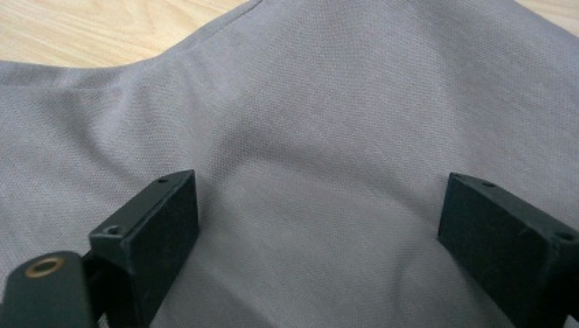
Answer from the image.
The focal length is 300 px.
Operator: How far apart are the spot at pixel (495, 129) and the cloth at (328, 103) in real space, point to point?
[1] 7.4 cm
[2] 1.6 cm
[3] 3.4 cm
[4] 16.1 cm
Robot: 1
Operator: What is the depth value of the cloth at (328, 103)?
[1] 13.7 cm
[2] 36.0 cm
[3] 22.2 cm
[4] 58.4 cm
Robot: 1
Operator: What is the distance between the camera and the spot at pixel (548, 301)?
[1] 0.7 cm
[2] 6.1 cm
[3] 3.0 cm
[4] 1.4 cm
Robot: 2
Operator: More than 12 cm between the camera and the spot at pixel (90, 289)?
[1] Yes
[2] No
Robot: 2
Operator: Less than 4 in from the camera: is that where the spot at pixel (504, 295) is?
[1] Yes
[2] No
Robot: 1
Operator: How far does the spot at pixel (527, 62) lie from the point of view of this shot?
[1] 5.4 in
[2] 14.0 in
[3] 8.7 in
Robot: 1
